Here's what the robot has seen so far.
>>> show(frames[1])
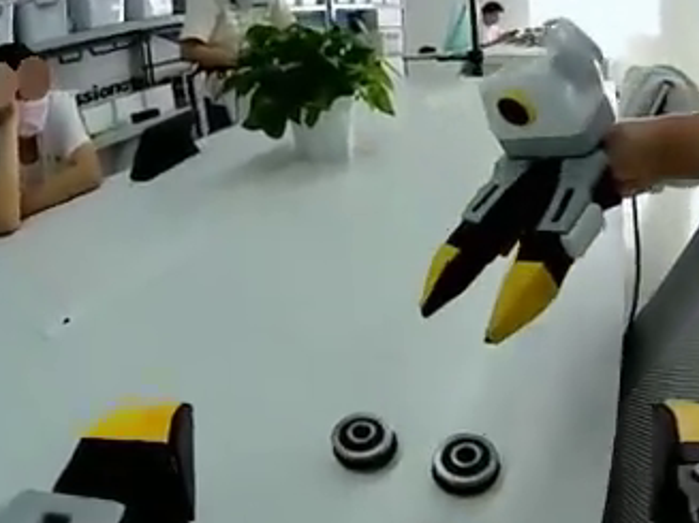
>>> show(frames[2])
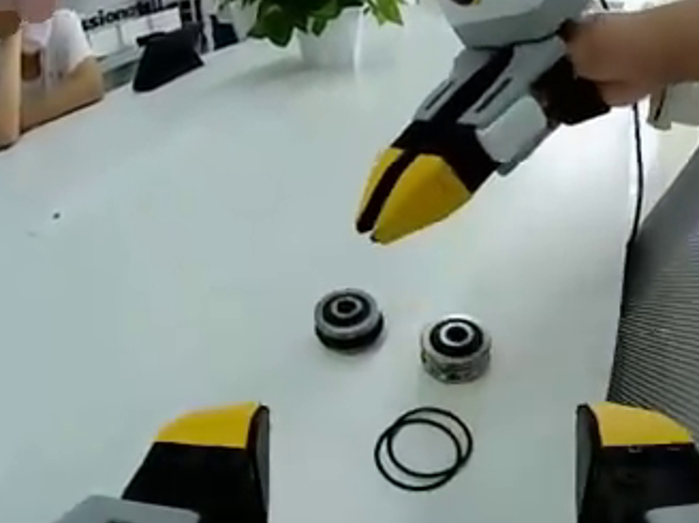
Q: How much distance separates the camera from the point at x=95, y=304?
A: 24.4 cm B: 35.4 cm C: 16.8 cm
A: B
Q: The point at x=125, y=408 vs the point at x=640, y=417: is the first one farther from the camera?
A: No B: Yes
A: B
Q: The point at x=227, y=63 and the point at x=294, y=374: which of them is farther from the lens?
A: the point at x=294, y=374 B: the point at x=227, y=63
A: B
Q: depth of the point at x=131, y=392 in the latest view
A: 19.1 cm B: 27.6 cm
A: B
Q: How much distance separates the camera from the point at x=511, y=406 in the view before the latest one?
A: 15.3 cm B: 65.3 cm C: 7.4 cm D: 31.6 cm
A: D
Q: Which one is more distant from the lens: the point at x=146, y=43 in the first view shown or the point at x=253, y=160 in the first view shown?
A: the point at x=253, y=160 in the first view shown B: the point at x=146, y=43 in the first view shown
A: B
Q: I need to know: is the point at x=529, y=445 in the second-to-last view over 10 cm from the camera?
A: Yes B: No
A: A
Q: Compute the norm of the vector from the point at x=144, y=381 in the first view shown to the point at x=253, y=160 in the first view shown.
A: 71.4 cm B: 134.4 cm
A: A
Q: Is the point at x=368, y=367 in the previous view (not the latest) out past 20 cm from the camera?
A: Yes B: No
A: A
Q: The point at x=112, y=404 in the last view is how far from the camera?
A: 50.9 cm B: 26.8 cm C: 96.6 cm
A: B
